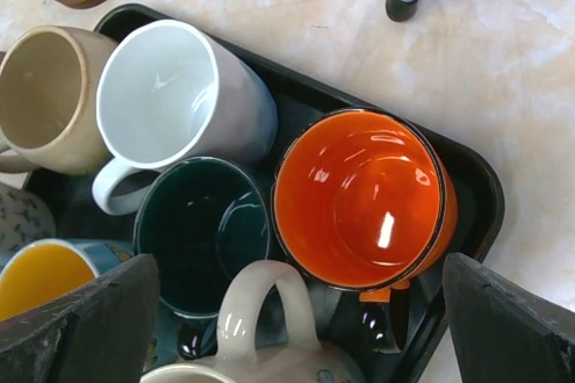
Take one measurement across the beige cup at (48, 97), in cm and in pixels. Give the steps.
Physical span: about 9.1 cm
Endpoints: (45, 167), (52, 27)
Span in pixels = sqrt((52 - 45)^2 + (167 - 27)^2) = 140 px
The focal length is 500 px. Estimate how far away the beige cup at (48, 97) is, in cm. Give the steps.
Depth = focal length * physical span / span in pixels = 500 * 9.1 / 140 = 32.5 cm
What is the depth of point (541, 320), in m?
0.093
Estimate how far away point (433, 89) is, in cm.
32.1
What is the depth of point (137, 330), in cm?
12.8
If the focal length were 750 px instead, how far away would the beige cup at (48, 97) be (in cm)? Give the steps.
Depth = focal length * physical span / span in pixels = 750 * 9.1 / 140 = 48.8 cm
